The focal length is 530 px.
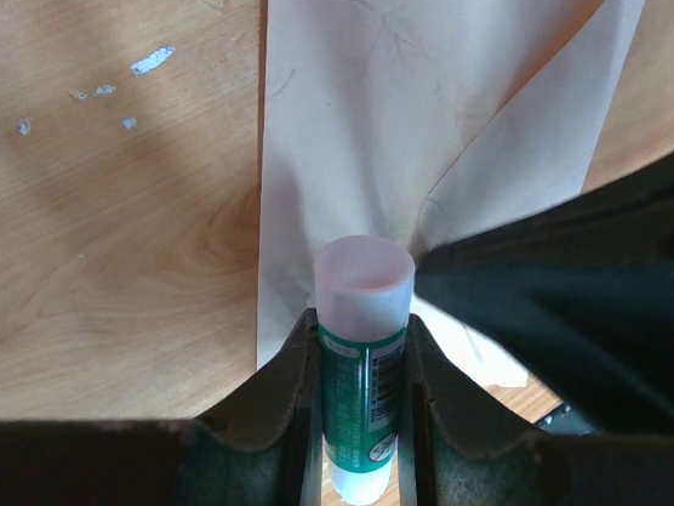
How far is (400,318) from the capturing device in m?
0.105

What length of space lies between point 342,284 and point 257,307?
1.96 inches

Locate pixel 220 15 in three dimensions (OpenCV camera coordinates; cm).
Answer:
(-2.3, -4.7, 10.5)

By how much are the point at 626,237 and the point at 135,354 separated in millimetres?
116

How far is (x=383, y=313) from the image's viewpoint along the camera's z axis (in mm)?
100

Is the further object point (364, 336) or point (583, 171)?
point (583, 171)

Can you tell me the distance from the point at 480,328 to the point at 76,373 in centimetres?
10.4

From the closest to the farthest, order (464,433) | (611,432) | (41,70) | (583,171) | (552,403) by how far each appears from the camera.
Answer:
(464,433)
(41,70)
(611,432)
(583,171)
(552,403)

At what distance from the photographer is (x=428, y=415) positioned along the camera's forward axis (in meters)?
0.083

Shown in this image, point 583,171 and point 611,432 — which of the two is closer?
point 611,432

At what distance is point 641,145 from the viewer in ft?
0.590

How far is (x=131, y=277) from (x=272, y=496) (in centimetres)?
7.8

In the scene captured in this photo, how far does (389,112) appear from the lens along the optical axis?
13.0cm

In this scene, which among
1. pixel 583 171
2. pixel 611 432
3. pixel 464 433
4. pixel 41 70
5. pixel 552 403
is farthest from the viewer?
pixel 552 403

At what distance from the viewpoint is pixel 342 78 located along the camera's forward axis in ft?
0.397

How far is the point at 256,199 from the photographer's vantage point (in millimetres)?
127

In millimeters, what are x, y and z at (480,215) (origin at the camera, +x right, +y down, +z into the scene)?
(45, -12, 161)

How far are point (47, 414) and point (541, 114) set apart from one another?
0.510 ft

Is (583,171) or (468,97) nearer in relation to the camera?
(468,97)

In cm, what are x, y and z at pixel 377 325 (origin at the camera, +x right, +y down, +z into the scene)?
(0.8, 1.4, 10.2)

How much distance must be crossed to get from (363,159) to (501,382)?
126 millimetres

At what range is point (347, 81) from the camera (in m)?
0.122

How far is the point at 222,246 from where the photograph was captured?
0.130 meters
